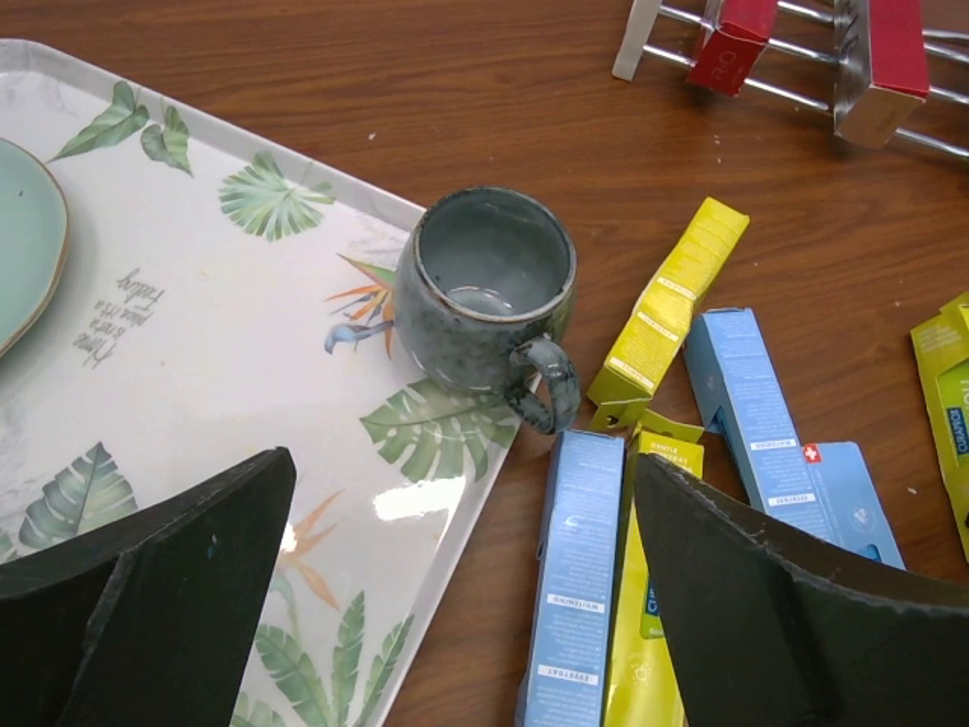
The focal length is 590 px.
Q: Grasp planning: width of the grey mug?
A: Roughly 8.7 cm
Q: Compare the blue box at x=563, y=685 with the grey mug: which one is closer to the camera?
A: The blue box
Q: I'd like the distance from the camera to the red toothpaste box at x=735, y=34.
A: Roughly 41.2 cm
